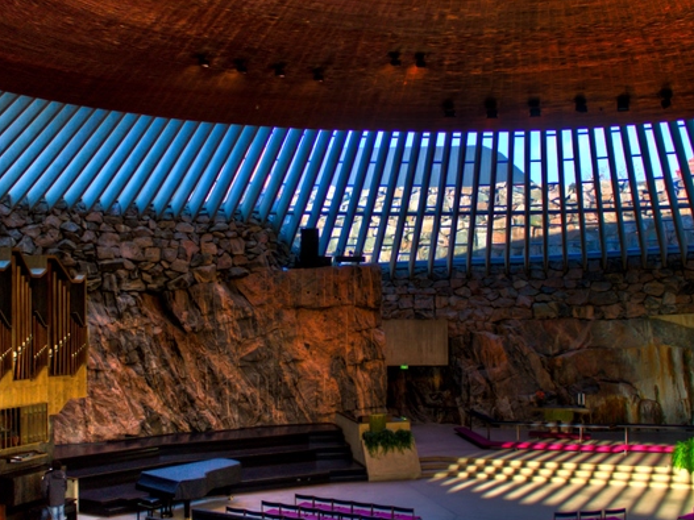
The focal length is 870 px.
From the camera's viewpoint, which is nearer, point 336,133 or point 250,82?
point 250,82

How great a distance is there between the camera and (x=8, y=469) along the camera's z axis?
11307mm

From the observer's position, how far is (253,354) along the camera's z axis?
63.0 feet

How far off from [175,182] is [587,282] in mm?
10747

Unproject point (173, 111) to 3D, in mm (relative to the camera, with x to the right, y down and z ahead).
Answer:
(-2410, -2062, 11964)

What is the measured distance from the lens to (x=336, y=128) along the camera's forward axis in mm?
13360

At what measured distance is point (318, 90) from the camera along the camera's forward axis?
11.2 meters

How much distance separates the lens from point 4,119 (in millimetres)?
14410

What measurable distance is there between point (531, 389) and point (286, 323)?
6683 millimetres

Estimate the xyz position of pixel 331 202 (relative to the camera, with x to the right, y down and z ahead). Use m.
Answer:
(-0.38, -1.36, 20.44)

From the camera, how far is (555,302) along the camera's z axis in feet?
73.5

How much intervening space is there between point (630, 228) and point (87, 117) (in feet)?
43.5

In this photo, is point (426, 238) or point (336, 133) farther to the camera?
point (426, 238)

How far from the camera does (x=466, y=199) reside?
2095 centimetres

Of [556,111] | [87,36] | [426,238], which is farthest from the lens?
[426,238]

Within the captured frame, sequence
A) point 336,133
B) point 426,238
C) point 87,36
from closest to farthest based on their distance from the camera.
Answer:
1. point 87,36
2. point 336,133
3. point 426,238

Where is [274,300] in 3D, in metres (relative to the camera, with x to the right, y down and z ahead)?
(-1.64, 0.92, 19.54)

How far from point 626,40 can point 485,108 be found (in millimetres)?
2986

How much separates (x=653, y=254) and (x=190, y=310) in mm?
11594

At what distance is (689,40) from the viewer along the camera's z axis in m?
9.58

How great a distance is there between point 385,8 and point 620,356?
15.5m

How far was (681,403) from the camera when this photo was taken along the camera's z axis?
69.7ft

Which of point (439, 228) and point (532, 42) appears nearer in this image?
point (532, 42)
